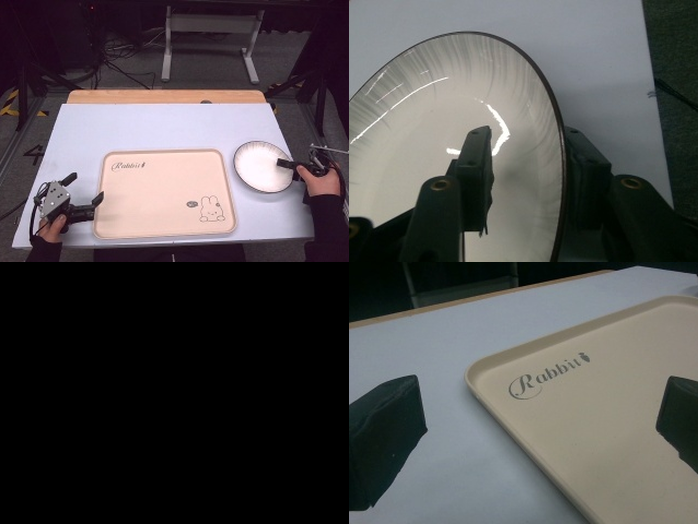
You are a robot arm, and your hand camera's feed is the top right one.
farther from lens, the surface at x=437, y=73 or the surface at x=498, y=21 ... the surface at x=498, y=21
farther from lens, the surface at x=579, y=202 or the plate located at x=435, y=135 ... the plate located at x=435, y=135
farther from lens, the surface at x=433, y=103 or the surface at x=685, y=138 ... the surface at x=685, y=138
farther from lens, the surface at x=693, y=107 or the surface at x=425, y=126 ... the surface at x=693, y=107
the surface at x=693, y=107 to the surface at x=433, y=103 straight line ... 81.4 centimeters
